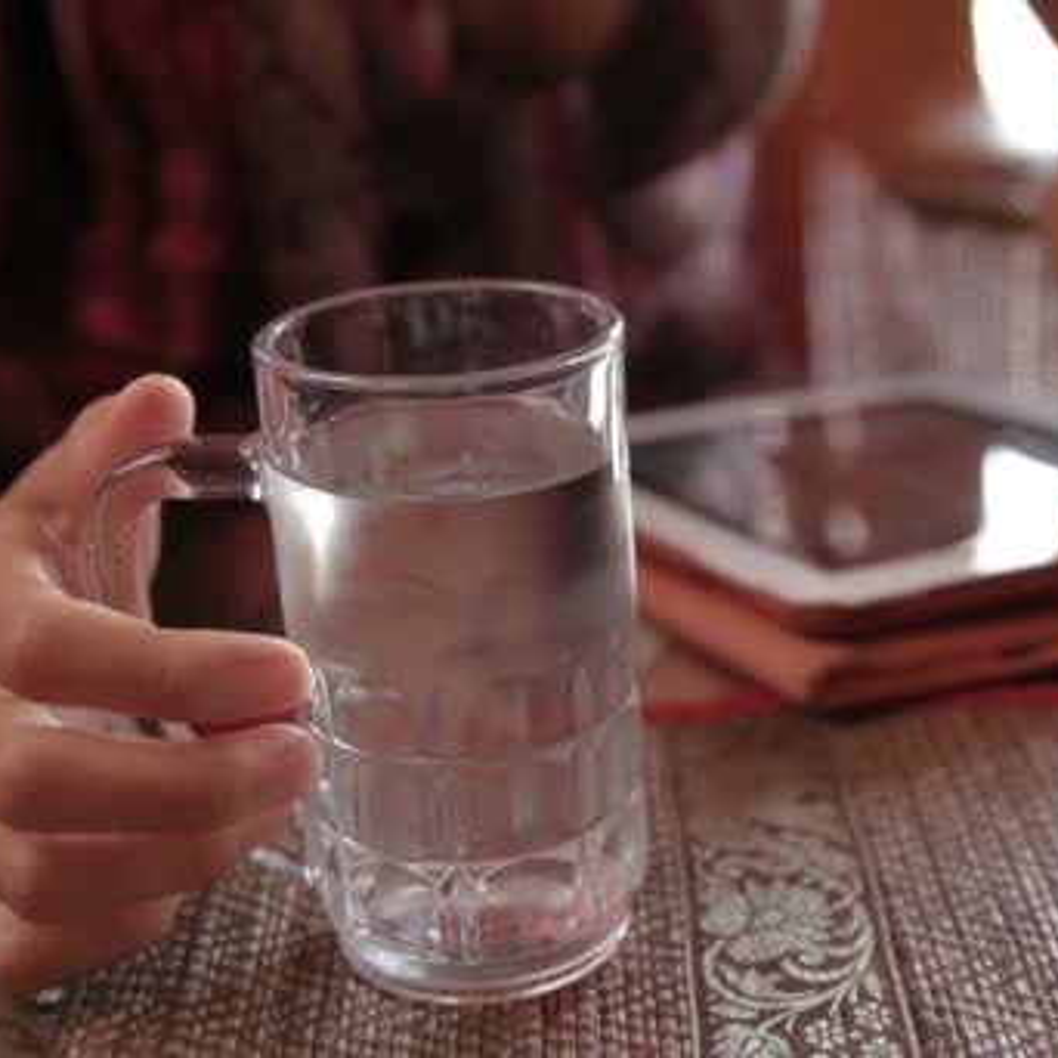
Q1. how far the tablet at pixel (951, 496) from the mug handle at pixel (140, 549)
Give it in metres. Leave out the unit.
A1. 0.261

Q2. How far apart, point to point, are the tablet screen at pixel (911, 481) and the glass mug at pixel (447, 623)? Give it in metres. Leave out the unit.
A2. 0.250

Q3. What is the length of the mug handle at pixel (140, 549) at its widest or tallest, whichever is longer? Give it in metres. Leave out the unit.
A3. 0.090

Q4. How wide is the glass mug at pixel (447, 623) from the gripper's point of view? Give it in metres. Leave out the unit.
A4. 0.114

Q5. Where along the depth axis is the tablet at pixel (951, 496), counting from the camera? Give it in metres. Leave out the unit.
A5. 0.750

